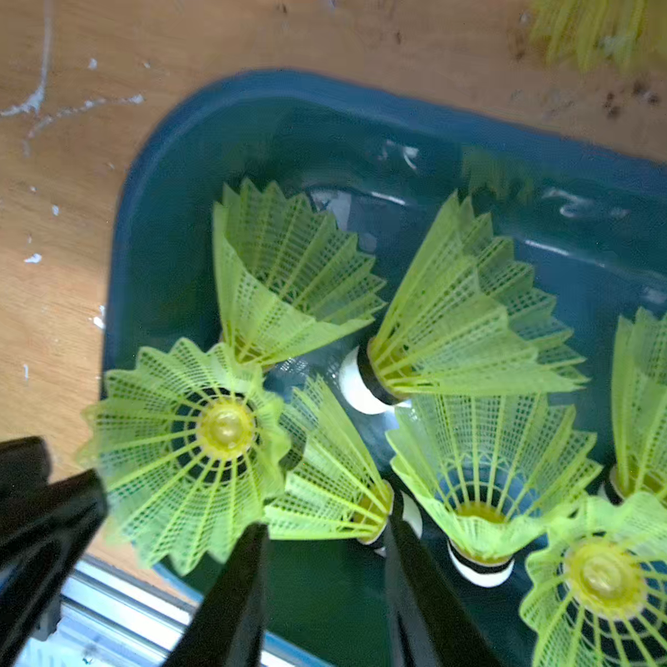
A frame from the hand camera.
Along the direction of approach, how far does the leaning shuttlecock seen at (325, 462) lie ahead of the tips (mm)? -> Around 45 mm.
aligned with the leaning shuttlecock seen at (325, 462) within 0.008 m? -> No.
